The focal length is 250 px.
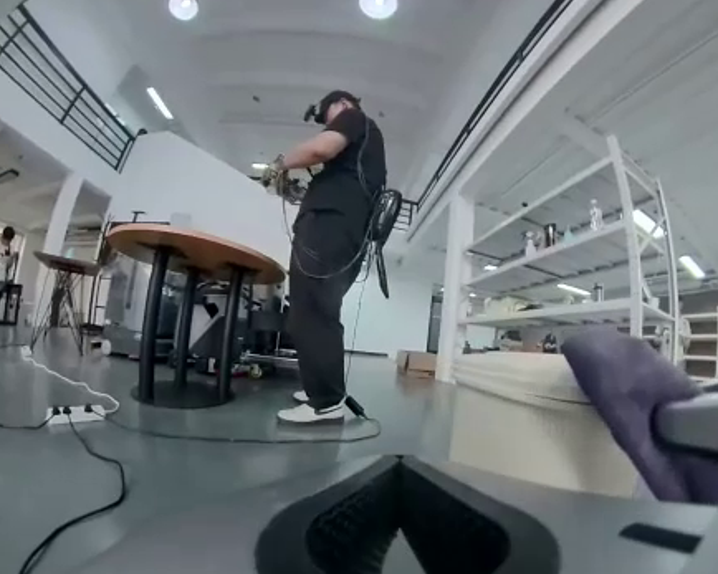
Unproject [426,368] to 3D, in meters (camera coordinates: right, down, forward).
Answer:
(0.800, 0.970, 2.806)

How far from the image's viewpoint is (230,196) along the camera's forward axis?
3728 mm

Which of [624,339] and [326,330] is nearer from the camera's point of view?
[624,339]

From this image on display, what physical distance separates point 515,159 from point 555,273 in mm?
1324

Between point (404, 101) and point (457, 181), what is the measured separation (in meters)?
3.464

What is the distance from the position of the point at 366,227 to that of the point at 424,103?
18.281ft

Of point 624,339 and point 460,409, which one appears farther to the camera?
point 460,409

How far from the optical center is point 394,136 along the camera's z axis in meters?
6.135

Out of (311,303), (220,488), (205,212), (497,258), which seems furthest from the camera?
(205,212)

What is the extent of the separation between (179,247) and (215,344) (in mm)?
983

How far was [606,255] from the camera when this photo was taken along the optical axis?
1.234m

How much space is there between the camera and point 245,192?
3.771 meters

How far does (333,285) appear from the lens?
1.101 metres

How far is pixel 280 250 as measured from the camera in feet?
11.820

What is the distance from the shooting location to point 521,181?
272.4cm

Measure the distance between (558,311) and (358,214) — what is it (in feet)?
4.318

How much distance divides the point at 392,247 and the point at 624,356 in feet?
17.907

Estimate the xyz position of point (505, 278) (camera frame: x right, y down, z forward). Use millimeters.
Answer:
(1400, -119, 2172)

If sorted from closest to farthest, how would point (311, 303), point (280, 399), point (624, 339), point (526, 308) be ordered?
1. point (624, 339)
2. point (311, 303)
3. point (280, 399)
4. point (526, 308)

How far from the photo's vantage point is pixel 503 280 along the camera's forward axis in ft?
7.242

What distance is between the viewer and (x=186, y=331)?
1.438 m

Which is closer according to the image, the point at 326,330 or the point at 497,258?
the point at 326,330

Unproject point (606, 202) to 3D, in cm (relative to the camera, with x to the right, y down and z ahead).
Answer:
(172.8, -70.5, 128.5)
